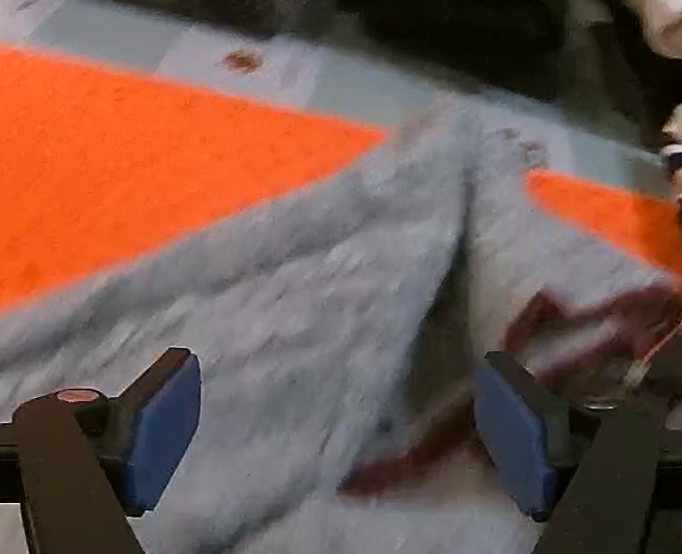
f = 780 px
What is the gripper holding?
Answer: Nothing, its jaws are open.
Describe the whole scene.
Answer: An open gripper with blue pads faces a rumpled, fuzzy grey fabric with dark red markings. The fabric lies over a bright orange surface, with a pale patterned strip and dark areas behind it. The picture is somewhat blurry.
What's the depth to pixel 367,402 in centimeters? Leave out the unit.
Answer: 29.6
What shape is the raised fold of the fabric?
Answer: It rises to a point, roughly like a triangle.
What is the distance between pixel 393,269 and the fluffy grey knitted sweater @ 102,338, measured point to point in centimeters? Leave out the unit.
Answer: 12.1
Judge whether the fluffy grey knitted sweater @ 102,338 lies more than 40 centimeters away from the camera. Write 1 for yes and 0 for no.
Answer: 0
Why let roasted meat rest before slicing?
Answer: Resting helps the meat keep more of its juices when it is cut.
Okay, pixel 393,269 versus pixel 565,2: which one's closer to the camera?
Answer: pixel 393,269
